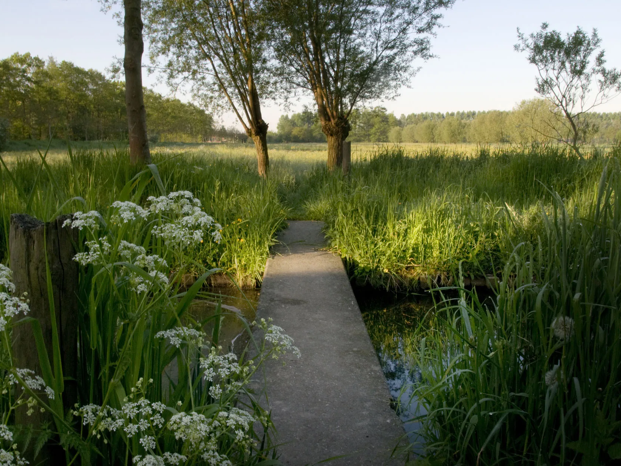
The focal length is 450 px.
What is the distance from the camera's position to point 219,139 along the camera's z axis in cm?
3835

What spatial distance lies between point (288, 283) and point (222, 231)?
121cm

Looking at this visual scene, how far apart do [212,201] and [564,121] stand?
58.5ft

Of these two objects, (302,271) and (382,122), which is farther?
(382,122)

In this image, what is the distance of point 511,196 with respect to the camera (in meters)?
6.48

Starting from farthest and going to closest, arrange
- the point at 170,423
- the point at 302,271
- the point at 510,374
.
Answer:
1. the point at 302,271
2. the point at 510,374
3. the point at 170,423

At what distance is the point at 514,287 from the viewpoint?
2.17 m

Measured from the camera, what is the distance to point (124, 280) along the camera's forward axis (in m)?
1.46

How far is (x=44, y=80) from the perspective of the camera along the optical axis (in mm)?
41750

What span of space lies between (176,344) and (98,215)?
48 centimetres

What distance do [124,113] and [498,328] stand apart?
3458 centimetres

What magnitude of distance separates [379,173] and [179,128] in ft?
132

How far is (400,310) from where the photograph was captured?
4520 millimetres

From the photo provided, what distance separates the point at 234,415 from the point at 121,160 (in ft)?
16.2

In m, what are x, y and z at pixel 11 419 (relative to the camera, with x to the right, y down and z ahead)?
(-0.98, 0.61, 1.48)

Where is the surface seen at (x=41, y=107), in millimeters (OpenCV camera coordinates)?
(-20568, -9634, 34433)

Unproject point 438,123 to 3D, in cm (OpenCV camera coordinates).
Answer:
(2207, -1892, 7712)

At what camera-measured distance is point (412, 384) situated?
2.38m

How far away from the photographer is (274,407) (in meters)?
2.27

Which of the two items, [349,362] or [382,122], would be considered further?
[382,122]

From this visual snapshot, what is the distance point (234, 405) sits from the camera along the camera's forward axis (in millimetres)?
2056

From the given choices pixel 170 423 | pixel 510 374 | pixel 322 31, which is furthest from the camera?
pixel 322 31

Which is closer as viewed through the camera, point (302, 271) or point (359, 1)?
point (302, 271)
